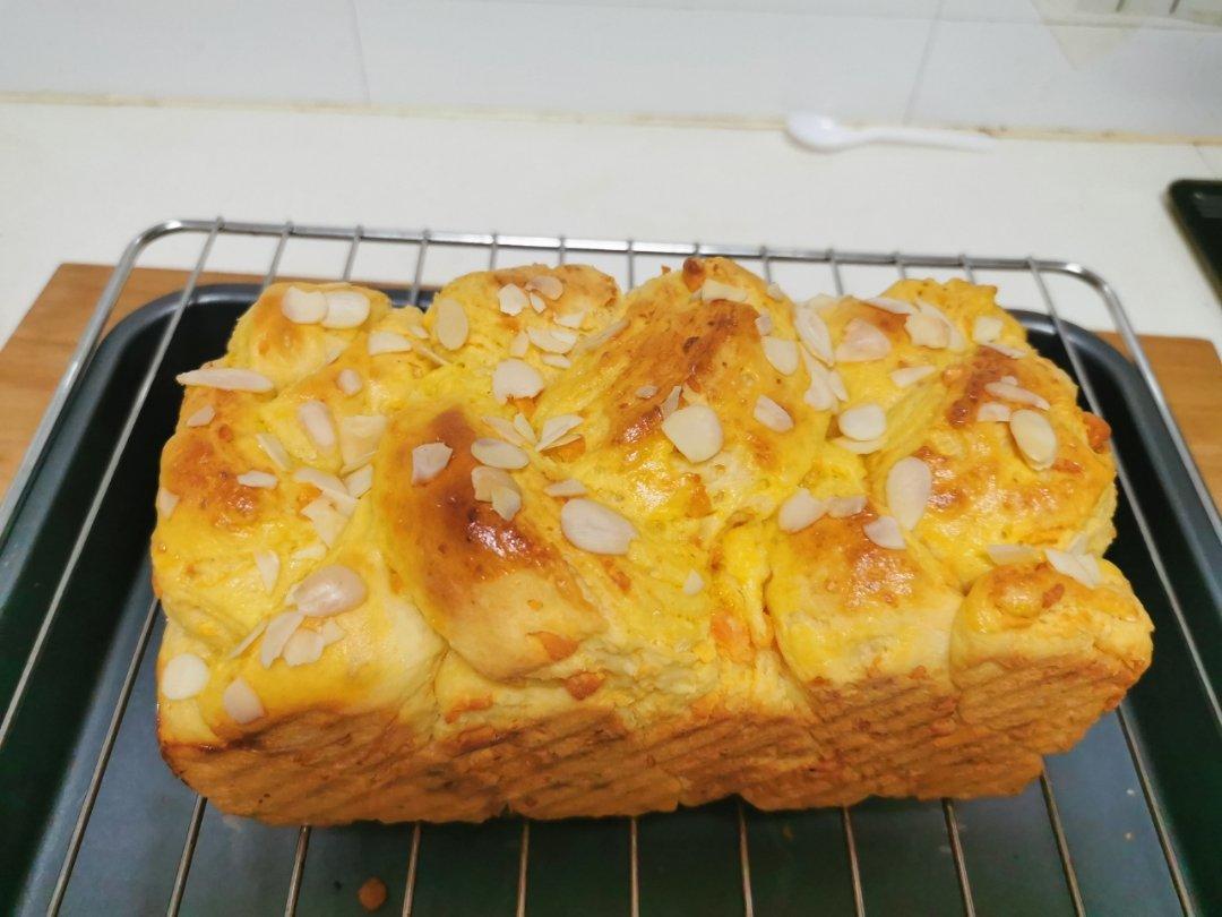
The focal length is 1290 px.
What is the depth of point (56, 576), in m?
0.309
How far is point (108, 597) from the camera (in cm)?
32.7
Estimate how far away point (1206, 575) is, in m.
0.309
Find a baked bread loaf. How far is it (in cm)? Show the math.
Pixel: (628, 551)
Endpoints: (158, 559), (1112, 537)
Span in the image = √((1112 - 158)² + (559 - 537)²) = 954 px
Physical span ≈ 19.8 cm
Distance from the camera = focal length · physical span / span in the image = 1290 · 19.8 / 954 = 26.8 cm
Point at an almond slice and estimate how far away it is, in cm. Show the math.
Pixel: (226, 379)
Endpoints: (173, 377), (274, 385)
Span in the image = √((274 - 173)² + (385 - 377)²) = 101 px
Physical span ≈ 2.2 cm
Distance from the camera = focal length · physical span / span in the image = 1290 · 2.2 / 101 = 28.1 cm
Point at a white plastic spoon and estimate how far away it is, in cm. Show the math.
Pixel: (859, 136)
Endpoints: (785, 128), (996, 143)
Span in the image = √((996 - 785)² + (143 - 128)²) = 212 px
Physical span ≈ 8.7 cm
Distance from the camera = focal length · physical span / span in the image = 1290 · 8.7 / 212 = 52.9 cm
